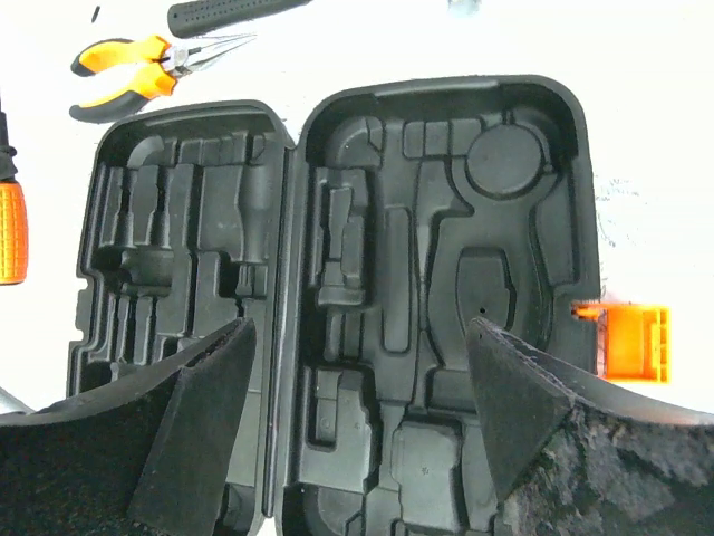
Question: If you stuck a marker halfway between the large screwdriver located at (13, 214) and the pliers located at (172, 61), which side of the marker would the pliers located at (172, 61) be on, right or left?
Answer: Right.

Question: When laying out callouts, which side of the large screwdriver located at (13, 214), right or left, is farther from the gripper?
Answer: Left.

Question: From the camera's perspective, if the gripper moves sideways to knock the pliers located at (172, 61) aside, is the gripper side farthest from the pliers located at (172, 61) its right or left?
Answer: Right.

